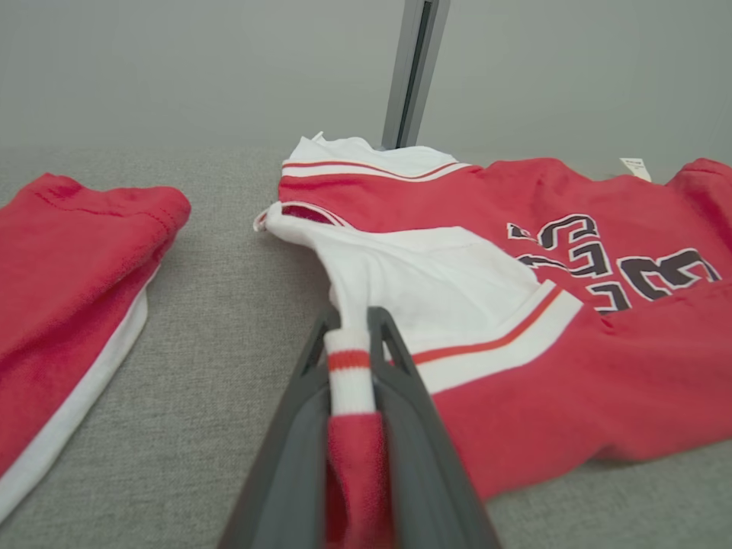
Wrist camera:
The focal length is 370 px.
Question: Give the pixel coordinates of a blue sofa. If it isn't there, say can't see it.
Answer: can't see it

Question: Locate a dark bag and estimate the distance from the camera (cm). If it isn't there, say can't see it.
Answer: can't see it

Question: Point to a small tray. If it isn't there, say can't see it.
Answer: can't see it

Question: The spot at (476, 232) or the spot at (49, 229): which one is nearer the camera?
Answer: the spot at (49, 229)

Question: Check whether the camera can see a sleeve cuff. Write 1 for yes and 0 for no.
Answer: 1

